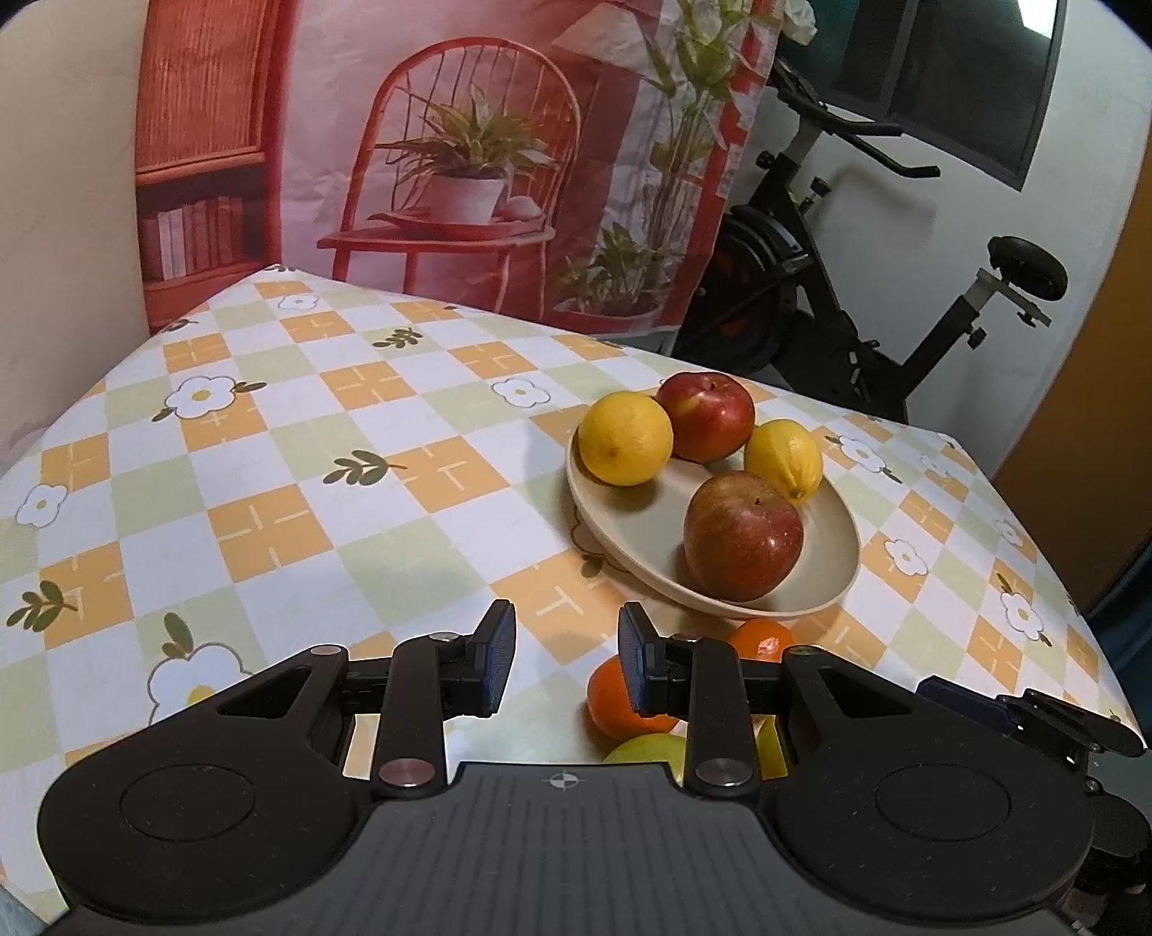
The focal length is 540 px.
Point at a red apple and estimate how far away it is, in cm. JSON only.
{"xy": [741, 531], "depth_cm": 24.5}
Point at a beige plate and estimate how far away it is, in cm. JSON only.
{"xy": [638, 524], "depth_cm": 30.9}
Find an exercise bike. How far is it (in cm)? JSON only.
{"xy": [746, 323], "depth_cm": 133.2}
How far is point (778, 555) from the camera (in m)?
0.245
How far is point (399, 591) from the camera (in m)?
0.240
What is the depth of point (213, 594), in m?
0.208
